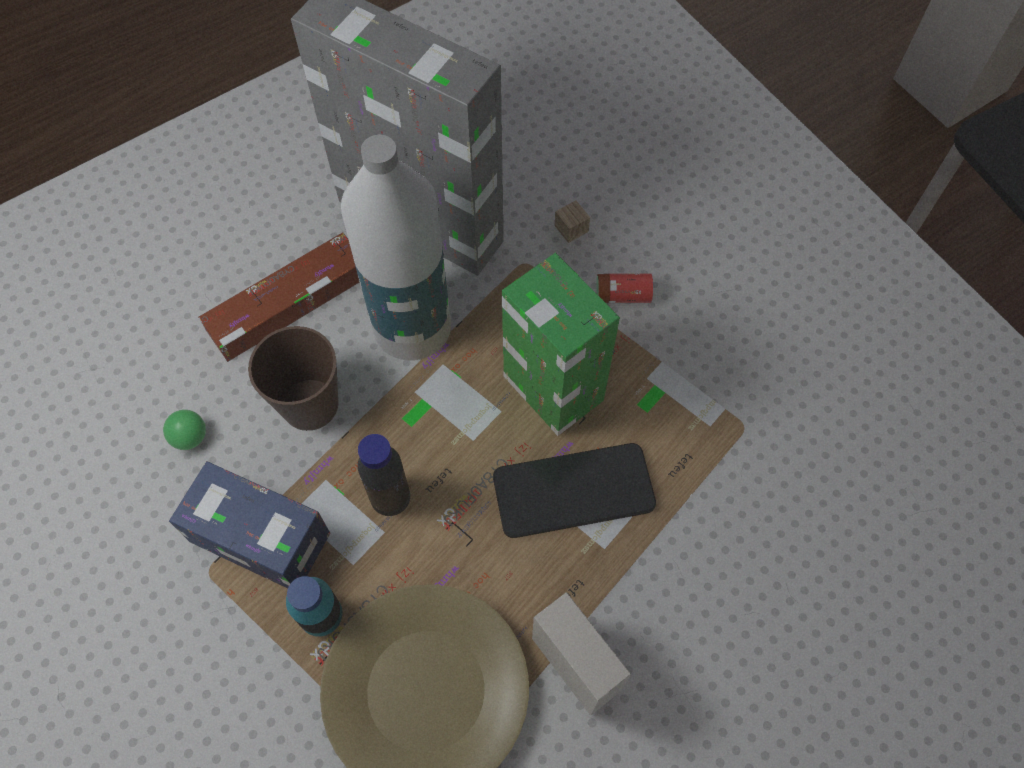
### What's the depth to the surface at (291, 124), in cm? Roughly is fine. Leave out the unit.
126

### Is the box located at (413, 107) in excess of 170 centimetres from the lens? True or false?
false

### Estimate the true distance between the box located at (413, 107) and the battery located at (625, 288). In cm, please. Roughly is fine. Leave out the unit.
32

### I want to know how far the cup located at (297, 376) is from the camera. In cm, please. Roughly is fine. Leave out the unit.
109

